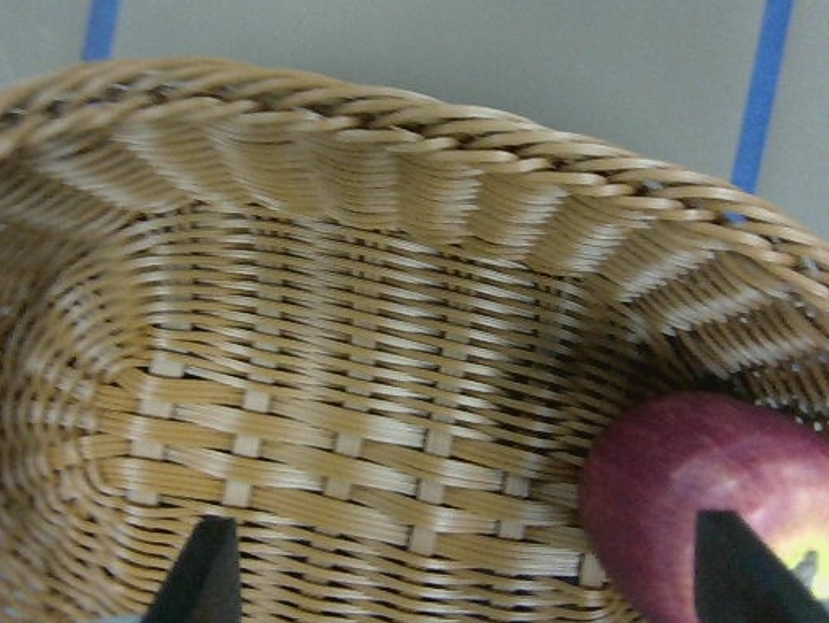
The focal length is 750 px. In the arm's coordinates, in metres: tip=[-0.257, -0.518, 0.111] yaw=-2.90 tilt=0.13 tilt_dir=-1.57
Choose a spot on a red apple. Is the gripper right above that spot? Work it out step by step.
Red apple: at (684, 454)
Going straight down, the gripper lands at: (433, 434)
Gap right in the image ≈ 0.070 m
Gap up in the image ≈ 0.002 m
Image right, in the arm's axes = (cos(yaw), sin(yaw)) = (cos(-2.90), sin(-2.90)) = (-0.971, -0.239)
Image up, in the arm's axes = (-sin(yaw), cos(yaw)) = (0.239, -0.971)
Move = gap right × image right + gap up × image up = 0.070 × (-0.971, -0.239) + 0.002 × (0.239, -0.971) = (-0.067, -0.019) m
New position = tip + move = (-0.257, -0.518) + (-0.067, -0.019) = (-0.324, -0.537) m
Distance to move = √((-0.067)² + (-0.019)²) = 0.070 m
Lined up (within 0.02 m)? 0.070 ≥ 0.02, so no
